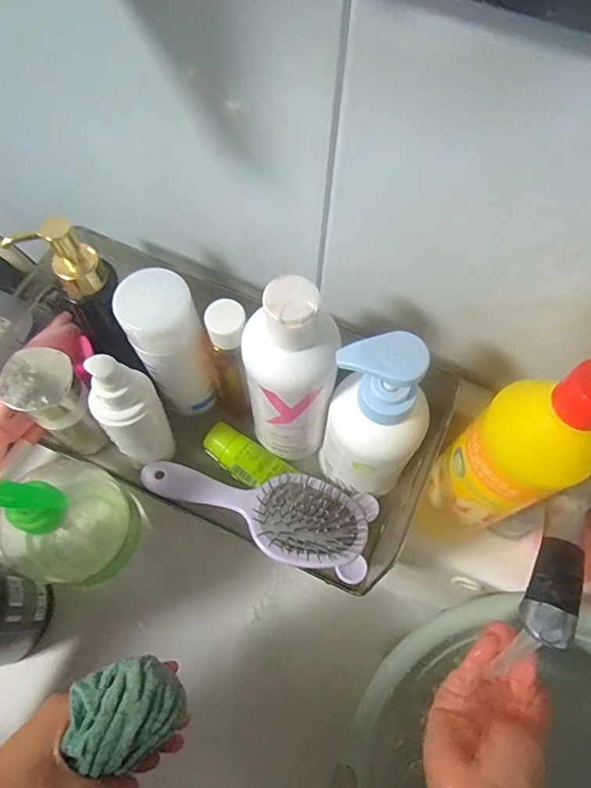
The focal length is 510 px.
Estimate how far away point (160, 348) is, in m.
0.36
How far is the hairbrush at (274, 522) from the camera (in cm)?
39.7
